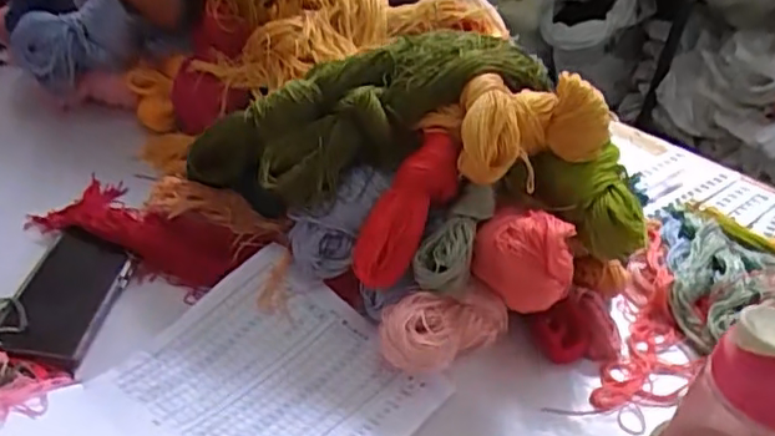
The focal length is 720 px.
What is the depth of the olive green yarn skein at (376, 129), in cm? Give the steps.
Edges: (201, 182), (512, 41)
True span ≈ 29.3 cm
Span in the image = √((512 - 201)² + (182 - 41)²) = 341 px
Distance = focal length · true span / span in the image = 720 · 29.3 / 341 = 61.9 cm
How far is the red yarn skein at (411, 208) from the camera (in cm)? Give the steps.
Edges: (454, 138), (361, 282)
True span ≈ 13.7 cm
Span in the image = √((454 - 361)² + (282 - 138)²) = 171 px
Distance = focal length · true span / span in the image = 720 · 13.7 / 171 = 57.7 cm
